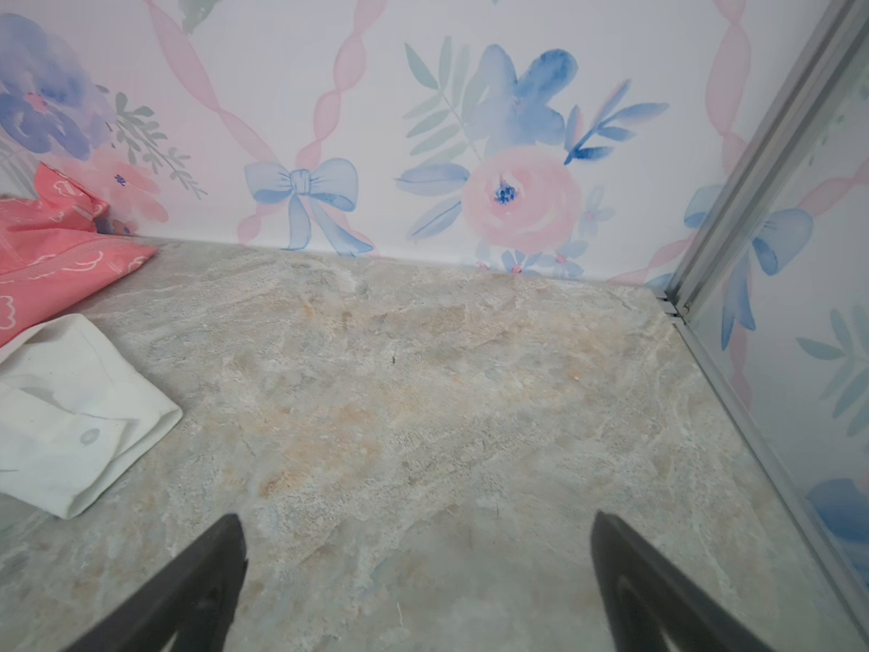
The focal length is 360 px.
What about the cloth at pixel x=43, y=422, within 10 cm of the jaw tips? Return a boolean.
false

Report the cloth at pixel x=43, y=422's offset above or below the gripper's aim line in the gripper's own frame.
9.9 cm down

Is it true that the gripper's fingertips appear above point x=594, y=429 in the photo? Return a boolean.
false

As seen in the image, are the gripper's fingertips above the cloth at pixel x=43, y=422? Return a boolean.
false

